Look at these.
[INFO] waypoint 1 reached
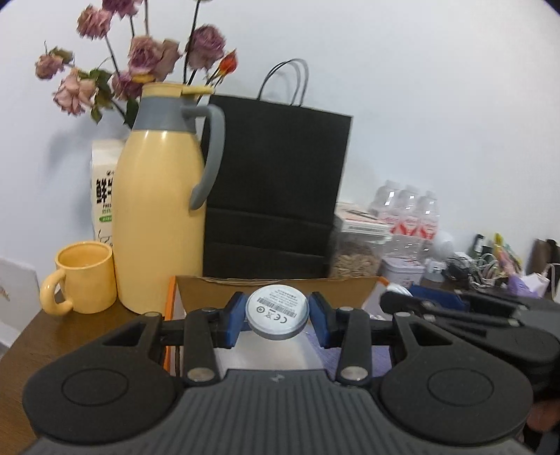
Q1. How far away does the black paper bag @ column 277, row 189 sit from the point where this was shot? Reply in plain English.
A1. I'd say 451 millimetres.

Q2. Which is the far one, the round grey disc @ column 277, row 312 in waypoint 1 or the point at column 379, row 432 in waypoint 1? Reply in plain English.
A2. The round grey disc @ column 277, row 312 in waypoint 1.

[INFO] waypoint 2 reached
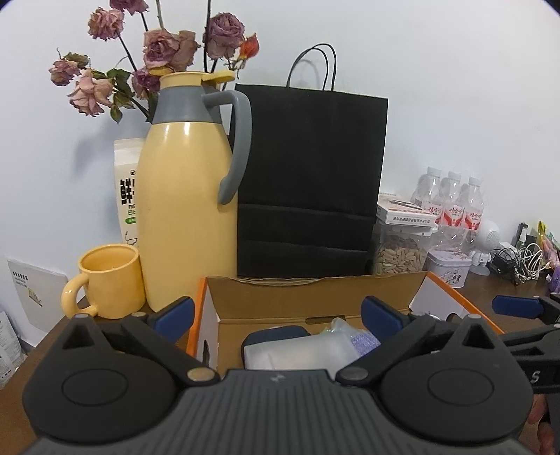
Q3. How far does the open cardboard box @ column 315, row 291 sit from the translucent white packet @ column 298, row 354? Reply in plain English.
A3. Approximately 151 millimetres.

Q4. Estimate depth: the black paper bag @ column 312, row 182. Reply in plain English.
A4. Close to 415 millimetres.

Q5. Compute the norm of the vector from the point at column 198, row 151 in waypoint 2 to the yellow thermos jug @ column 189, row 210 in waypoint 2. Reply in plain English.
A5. ~66 millimetres

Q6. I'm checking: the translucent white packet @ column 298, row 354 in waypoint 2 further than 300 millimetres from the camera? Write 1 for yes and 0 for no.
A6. 0

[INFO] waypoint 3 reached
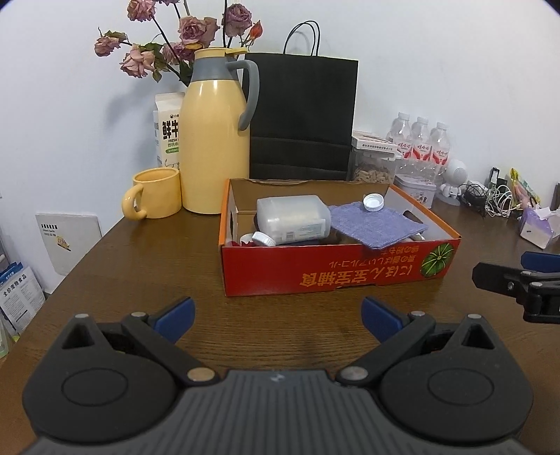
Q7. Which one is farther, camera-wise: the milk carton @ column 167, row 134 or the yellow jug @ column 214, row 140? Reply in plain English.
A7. Probably the milk carton.

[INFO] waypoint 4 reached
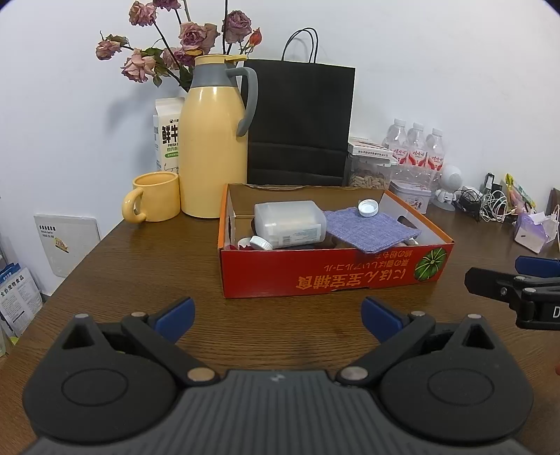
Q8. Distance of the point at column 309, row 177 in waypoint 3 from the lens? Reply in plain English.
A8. The depth is 596 millimetres.

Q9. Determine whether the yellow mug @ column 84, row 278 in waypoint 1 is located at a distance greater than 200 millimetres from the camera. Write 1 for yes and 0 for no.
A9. 1

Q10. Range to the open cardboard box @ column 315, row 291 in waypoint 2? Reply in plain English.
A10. The depth is 324 millimetres.

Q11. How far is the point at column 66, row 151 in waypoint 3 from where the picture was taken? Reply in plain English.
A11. Looks like 667 millimetres.

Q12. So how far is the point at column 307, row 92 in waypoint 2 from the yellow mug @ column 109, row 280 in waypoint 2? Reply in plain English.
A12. About 399 millimetres, straight-line.

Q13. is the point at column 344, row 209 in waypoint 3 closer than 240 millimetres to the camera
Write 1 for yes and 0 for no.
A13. 0

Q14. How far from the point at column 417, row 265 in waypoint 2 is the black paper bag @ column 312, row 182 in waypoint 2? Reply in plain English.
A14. Just about 246 millimetres.

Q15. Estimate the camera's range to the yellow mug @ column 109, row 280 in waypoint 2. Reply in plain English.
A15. Roughly 279 millimetres from the viewpoint.

